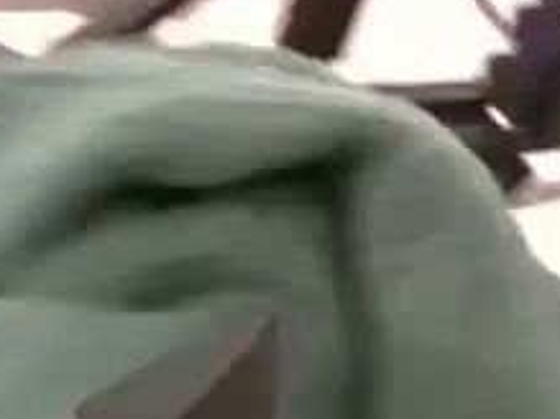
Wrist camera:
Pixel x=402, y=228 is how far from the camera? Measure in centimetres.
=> about 14.6cm
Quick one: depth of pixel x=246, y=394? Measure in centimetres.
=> about 9.2cm
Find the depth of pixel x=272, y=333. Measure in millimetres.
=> about 104mm
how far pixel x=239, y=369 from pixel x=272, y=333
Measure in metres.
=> about 0.015m
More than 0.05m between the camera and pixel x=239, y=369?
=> yes
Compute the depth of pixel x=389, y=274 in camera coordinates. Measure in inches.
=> about 5.7in
